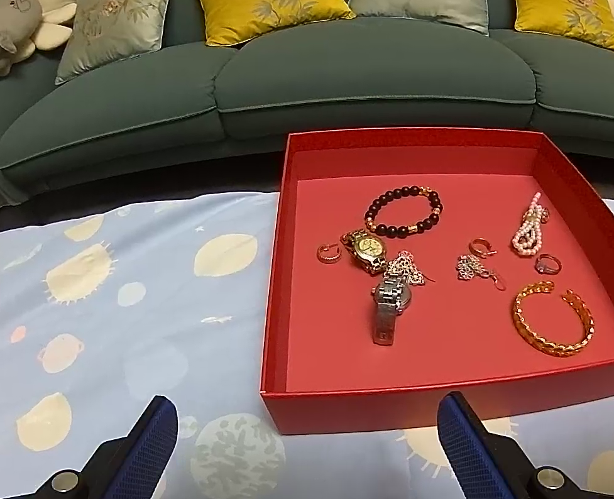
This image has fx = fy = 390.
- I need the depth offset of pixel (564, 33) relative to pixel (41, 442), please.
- 67.2 centimeters
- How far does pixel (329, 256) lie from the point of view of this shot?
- 27.6 centimeters
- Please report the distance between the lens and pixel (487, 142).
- 32.3 centimeters
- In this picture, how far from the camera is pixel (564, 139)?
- 77.8 centimeters
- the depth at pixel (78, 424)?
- 19.5 centimeters
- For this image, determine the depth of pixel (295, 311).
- 24.6 centimeters
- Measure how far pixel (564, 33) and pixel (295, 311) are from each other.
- 122.3 centimeters
